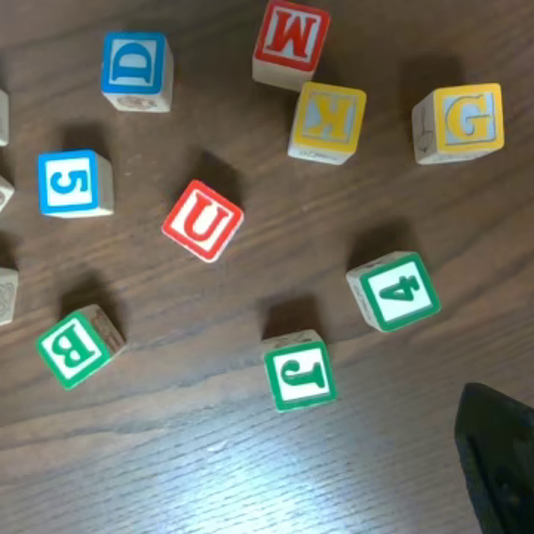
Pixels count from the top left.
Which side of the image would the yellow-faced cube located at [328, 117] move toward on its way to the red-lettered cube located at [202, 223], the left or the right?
Left
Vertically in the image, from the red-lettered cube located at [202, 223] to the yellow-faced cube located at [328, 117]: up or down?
Up
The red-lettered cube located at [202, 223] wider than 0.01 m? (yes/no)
Yes
